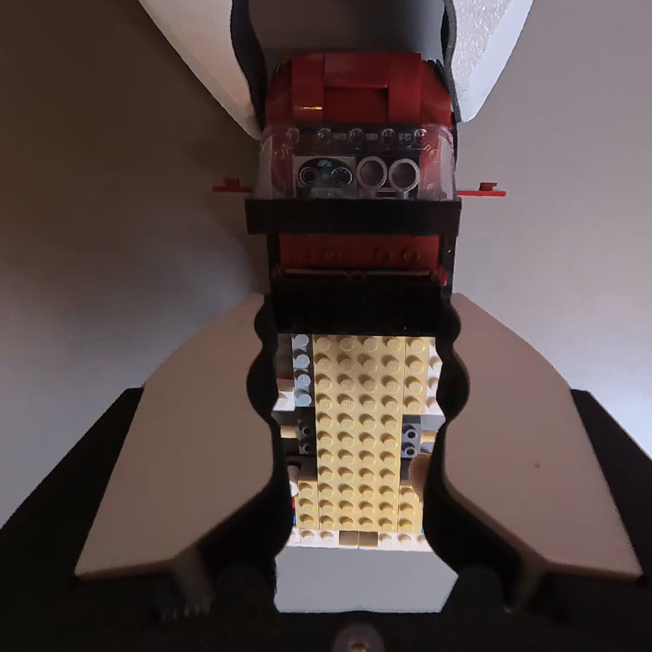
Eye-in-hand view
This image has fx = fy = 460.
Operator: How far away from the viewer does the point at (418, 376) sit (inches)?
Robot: 6.2
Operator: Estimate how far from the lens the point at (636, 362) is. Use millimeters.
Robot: 168
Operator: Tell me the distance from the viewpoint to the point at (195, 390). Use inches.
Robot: 3.7
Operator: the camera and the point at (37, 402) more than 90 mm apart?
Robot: Yes
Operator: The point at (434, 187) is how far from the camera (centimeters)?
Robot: 11.1
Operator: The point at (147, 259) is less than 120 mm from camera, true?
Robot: No
